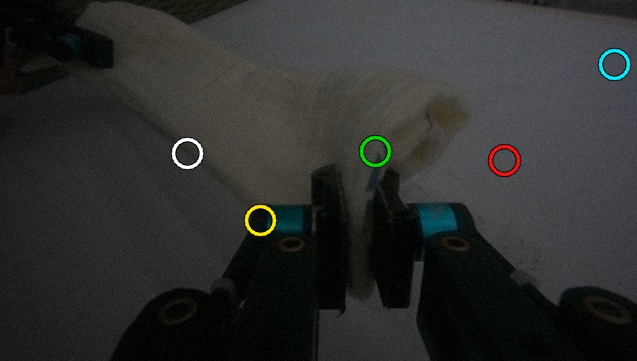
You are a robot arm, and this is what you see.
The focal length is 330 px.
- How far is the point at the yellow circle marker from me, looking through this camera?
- 8.1 centimeters
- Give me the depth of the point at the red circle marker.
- 20.3 centimeters
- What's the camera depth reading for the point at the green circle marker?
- 9.5 centimeters
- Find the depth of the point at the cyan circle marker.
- 26.1 centimeters
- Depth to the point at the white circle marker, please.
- 24.3 centimeters
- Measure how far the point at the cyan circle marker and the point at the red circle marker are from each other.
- 15.8 centimeters
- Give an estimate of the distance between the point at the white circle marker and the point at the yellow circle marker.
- 18.5 centimeters
